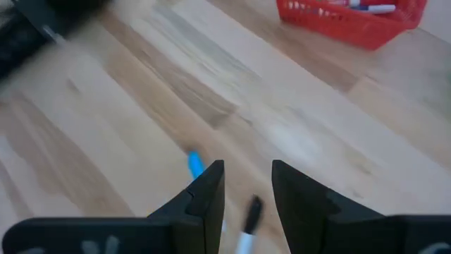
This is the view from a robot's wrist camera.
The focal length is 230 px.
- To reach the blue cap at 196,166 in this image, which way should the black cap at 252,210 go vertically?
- up
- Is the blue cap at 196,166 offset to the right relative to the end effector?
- no
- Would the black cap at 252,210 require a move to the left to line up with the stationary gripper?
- yes
